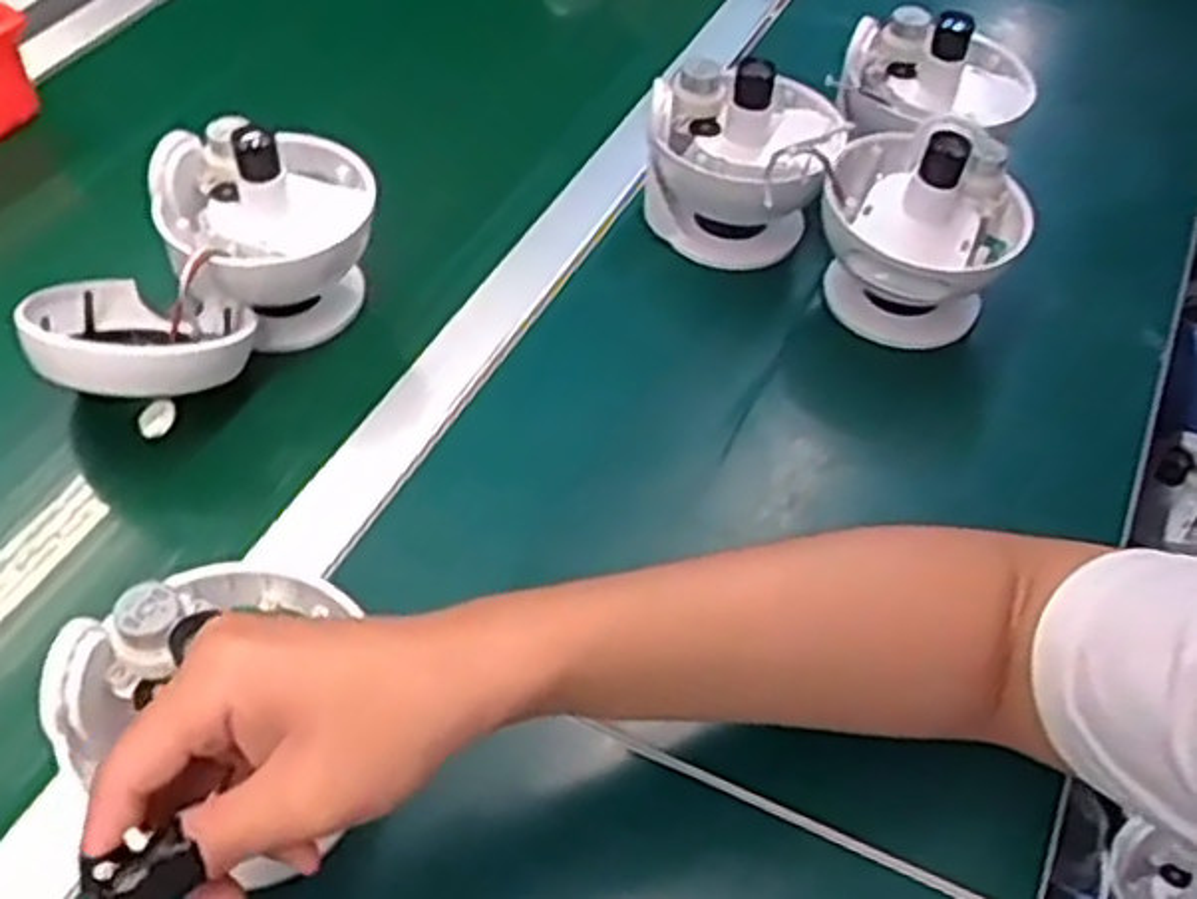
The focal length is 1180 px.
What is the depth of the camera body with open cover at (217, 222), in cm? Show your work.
Edge pixels: (17, 303), (364, 301)
True span ≈ 19.4 cm
Span in the image = √((364 - 17)² + (303 - 301)²) = 347 px
Distance = focal length · true span / span in the image = 1180 · 19.4 / 347 = 66.0 cm
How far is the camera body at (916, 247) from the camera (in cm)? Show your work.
Edge pixels: (932, 118), (930, 349)
True span ≈ 13.9 cm
Span in the image = √((932 - 930)² + (349 - 118)²) = 231 px
Distance = focal length · true span / span in the image = 1180 · 13.9 / 231 = 71.0 cm
